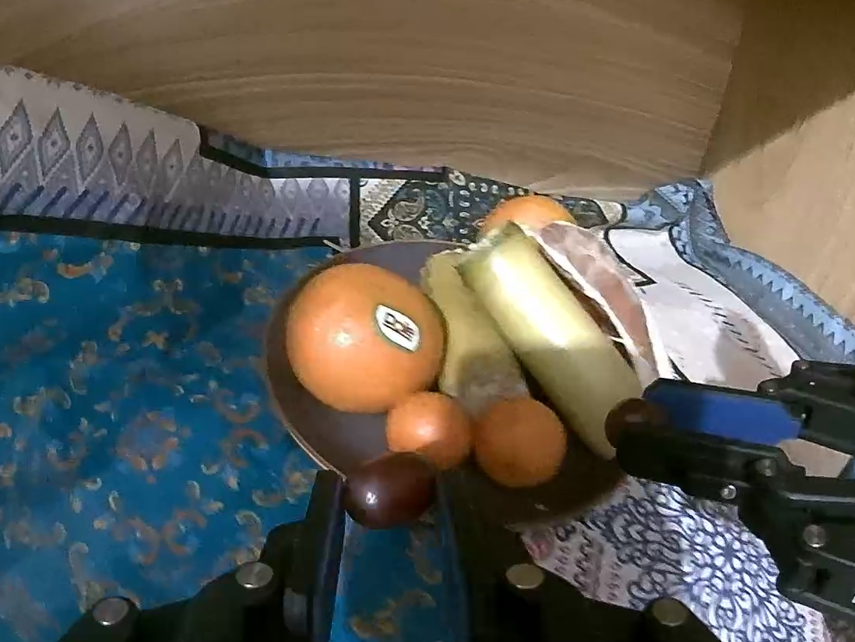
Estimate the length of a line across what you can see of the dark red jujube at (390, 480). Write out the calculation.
Physical size ≈ 1.9 cm
Edge pixels: (390, 453), (390, 527)
Size in pixels = 527 − 453 = 74 px
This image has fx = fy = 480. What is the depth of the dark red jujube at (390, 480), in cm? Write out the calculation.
Distance = focal length × physical size / size in pixels = 480 × 1.9 / 74 = 12.3 cm
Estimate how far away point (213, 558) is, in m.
0.158
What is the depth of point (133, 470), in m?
0.172
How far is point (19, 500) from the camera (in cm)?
15.0
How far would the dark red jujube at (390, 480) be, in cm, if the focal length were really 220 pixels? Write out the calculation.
Distance = focal length × physical size / size in pixels = 220 × 1.9 / 74 = 5.6 cm
